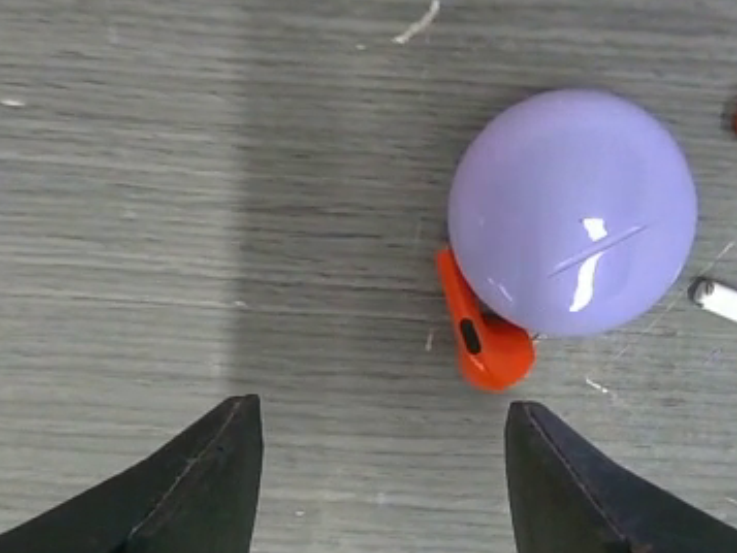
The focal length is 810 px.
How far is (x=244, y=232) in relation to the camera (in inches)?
7.07

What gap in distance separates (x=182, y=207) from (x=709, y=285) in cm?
11.6

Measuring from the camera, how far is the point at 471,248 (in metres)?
0.16

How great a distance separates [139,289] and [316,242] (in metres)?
0.04

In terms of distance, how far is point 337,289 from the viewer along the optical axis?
181 millimetres

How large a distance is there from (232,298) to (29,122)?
5.7 centimetres

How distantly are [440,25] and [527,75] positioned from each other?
21 millimetres

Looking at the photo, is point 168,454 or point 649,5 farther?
point 649,5

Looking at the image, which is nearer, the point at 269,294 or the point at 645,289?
the point at 645,289

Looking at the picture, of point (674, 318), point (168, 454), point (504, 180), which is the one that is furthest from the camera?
point (674, 318)

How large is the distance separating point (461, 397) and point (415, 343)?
16 millimetres

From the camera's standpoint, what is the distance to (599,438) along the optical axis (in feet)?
0.60

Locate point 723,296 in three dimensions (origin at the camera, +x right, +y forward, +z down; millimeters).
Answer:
(77, 172, 4)

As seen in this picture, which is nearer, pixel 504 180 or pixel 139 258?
pixel 504 180

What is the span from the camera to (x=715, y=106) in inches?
6.67

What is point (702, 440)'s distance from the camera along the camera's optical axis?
18.3 cm

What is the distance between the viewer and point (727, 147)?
0.561 feet

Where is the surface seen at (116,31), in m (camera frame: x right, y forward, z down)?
(-0.053, 0.174, -0.051)

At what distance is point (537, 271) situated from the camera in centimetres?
15.9

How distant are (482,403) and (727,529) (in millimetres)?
101

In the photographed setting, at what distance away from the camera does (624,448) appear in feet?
0.60

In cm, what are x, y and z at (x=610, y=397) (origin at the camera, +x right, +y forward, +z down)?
(5.5, 18.2, 2.8)

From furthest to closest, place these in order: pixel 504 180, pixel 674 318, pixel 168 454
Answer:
1. pixel 674 318
2. pixel 504 180
3. pixel 168 454
